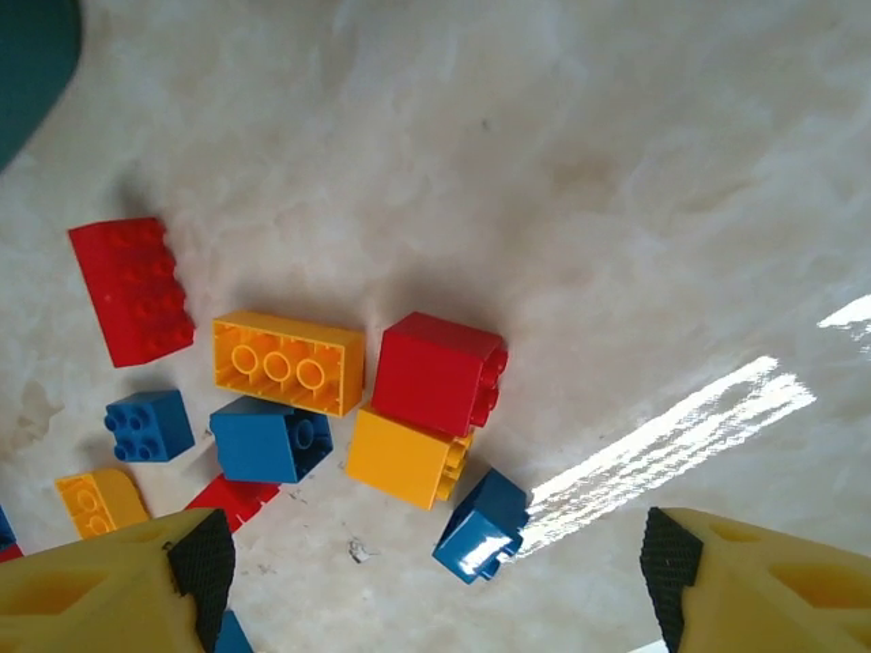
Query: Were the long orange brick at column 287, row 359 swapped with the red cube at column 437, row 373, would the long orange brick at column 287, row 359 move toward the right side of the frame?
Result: yes
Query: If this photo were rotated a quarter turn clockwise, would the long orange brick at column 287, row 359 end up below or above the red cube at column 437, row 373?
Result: above
